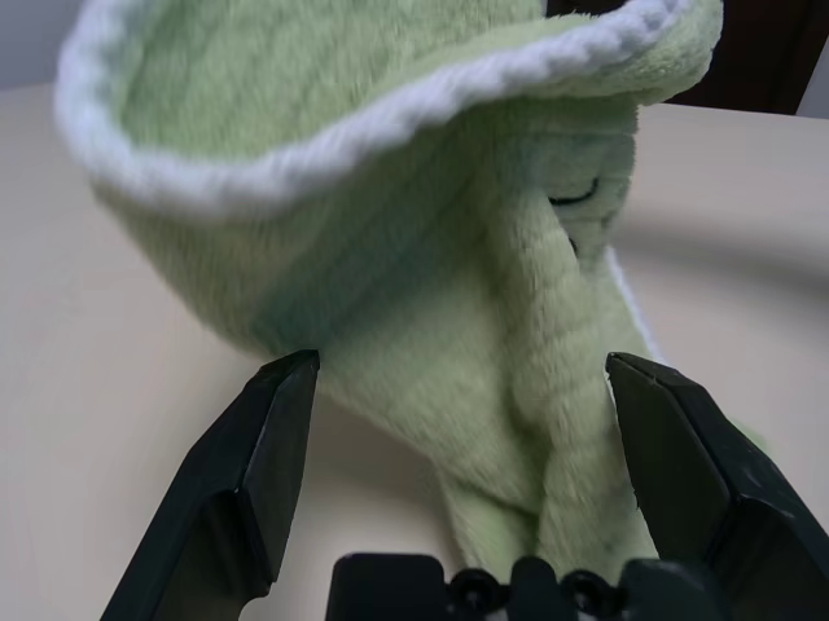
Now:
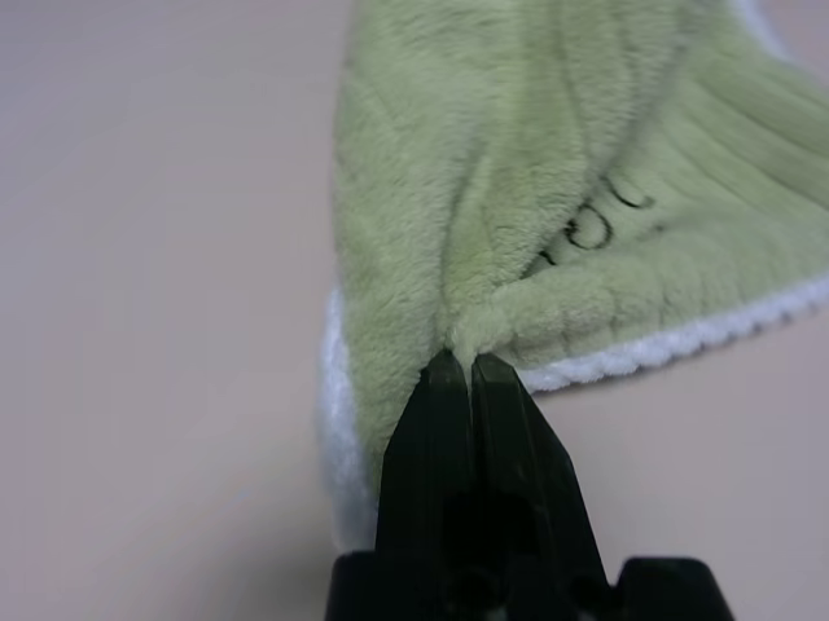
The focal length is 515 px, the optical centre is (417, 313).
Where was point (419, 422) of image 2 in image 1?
on the gripper
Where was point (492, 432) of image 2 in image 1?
on the gripper
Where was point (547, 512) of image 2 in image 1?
on the gripper
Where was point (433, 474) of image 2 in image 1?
on the gripper
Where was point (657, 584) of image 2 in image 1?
on the gripper
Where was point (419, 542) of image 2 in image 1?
on the gripper
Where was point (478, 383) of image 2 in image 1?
on the gripper
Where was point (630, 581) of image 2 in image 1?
on the gripper
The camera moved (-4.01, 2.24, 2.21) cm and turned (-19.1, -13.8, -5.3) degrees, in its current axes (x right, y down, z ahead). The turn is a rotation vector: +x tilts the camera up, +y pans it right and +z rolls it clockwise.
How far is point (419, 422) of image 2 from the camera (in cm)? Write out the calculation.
Match in image 1: it moves with the camera, so can't triangulate
Depth by eye ≈ 9.2 cm
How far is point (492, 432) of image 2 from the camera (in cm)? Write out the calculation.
Match in image 1: it moves with the camera, so can't triangulate
Depth by eye ≈ 8.7 cm
